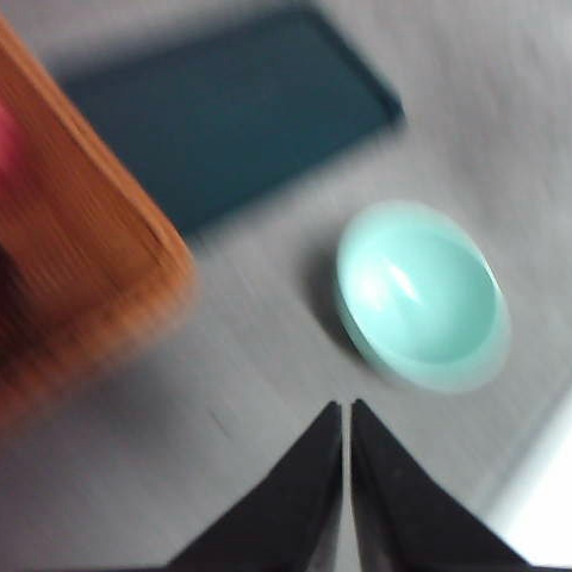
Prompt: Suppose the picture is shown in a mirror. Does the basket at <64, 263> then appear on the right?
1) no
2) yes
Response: 2) yes

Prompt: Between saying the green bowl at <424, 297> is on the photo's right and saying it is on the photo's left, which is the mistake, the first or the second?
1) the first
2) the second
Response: 2) the second

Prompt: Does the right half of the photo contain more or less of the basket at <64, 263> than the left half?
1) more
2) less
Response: 2) less

